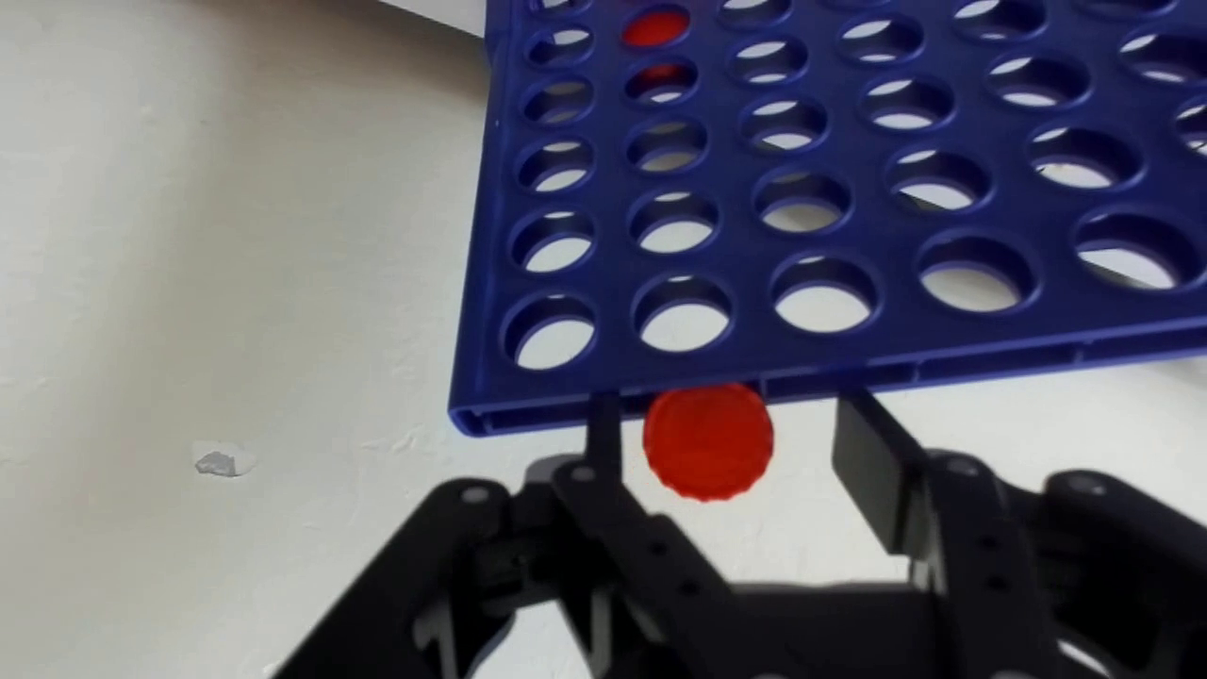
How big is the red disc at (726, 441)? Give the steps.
True span ≈ 3.0 cm
Edge pixels: (645, 451), (772, 436)
Span in the image = √((772 − 645)² + (451 − 436)²) = 128 px
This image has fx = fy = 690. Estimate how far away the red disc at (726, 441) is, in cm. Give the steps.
Distance = focal length × true span ÷ span in the image = 690 × 3.0 ÷ 128 = 16.2 cm
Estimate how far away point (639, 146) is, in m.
0.215
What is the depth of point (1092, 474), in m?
0.119
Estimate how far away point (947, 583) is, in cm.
8.7
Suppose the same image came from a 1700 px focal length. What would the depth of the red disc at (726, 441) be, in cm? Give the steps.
Distance = focal length × true span ÷ span in the image = 1700 × 3.0 ÷ 128 = 39.8 cm
